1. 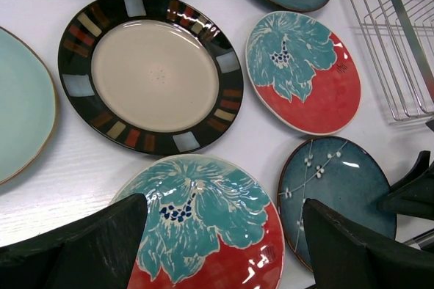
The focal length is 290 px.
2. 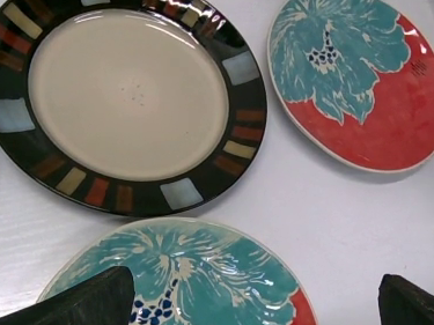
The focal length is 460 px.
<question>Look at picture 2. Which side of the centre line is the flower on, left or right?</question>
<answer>Right</answer>
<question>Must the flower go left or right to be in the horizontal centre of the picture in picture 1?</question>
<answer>Left</answer>
